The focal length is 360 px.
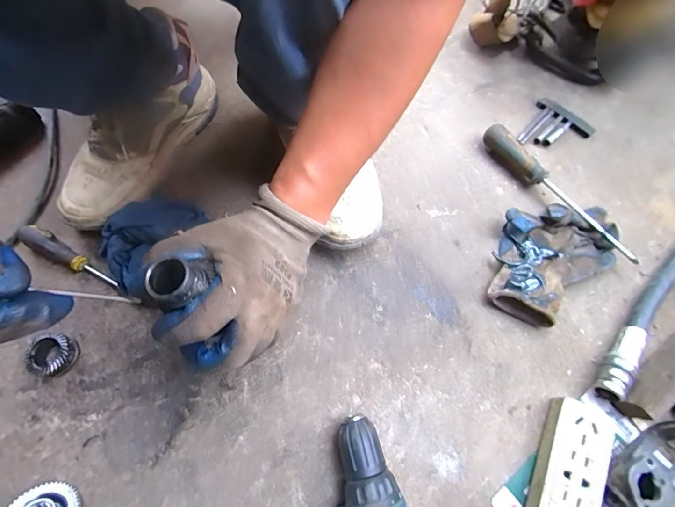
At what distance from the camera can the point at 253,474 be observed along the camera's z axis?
0.373 meters

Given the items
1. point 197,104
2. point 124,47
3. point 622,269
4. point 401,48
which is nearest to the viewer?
point 401,48

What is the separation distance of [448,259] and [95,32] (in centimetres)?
44.1

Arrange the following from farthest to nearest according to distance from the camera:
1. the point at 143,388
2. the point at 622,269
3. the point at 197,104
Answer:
the point at 197,104 > the point at 622,269 > the point at 143,388

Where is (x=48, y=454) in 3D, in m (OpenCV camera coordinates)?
(-0.305, 0.212, 0.382)

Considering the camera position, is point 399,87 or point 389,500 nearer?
point 399,87

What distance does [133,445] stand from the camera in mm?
384

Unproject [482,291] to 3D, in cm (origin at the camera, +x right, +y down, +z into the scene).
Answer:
(17.9, 4.7, 44.6)

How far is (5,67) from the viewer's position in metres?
0.268

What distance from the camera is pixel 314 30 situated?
0.259 meters

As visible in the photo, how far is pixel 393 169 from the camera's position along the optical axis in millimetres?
521

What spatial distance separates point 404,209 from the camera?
0.499 m

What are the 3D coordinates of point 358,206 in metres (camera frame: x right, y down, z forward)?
(0.026, -0.057, 0.441)

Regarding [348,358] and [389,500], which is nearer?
[389,500]

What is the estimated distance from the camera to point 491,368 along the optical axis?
41.4 centimetres

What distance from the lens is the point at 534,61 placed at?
1.993 ft

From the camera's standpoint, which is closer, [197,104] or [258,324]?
[258,324]

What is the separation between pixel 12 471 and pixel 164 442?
6.12 inches

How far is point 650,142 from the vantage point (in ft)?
1.733

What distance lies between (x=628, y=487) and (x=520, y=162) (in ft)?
1.254

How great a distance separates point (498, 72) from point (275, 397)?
60.3cm

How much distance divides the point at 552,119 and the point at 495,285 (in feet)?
0.953

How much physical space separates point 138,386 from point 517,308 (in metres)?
0.448
